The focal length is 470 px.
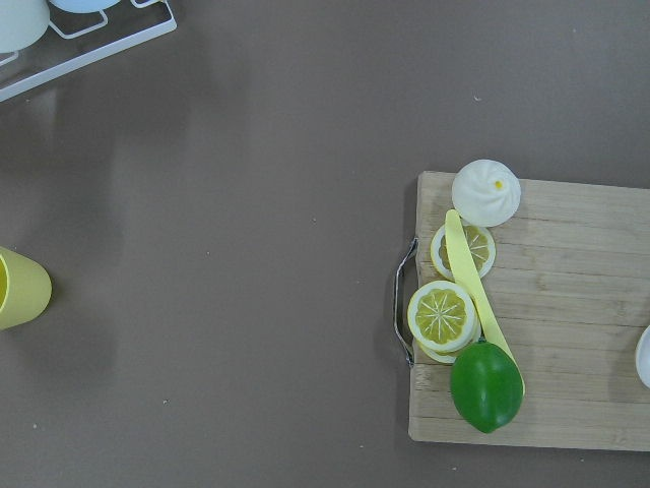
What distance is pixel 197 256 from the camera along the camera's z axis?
42.3 centimetres

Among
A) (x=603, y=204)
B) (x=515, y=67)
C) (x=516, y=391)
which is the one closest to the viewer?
(x=516, y=391)

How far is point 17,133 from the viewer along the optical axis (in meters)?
0.428

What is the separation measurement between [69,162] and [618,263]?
0.511m

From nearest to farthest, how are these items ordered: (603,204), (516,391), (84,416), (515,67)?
(516,391) → (84,416) → (603,204) → (515,67)

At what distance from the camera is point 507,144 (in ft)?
1.509

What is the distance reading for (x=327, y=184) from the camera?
44.2 cm

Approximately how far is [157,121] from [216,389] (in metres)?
0.250

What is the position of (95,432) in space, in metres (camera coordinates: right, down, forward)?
(-0.192, 0.155, 0.395)

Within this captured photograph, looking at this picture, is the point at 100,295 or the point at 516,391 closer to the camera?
the point at 516,391

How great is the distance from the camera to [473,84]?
0.467 m

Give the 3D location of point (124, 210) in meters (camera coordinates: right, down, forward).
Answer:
(-0.181, -0.032, 0.424)

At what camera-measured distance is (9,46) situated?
0.334 metres

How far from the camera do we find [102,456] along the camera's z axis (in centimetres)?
39.2

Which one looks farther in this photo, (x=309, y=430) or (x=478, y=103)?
(x=478, y=103)

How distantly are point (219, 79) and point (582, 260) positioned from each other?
37.8 centimetres

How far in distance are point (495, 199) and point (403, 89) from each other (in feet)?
0.479

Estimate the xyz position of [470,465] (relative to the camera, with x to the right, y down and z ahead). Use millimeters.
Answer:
(127, 191, 413)

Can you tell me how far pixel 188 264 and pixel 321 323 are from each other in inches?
5.11

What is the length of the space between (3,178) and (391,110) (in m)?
0.361

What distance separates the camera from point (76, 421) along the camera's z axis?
1.295 feet

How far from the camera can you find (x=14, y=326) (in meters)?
0.402
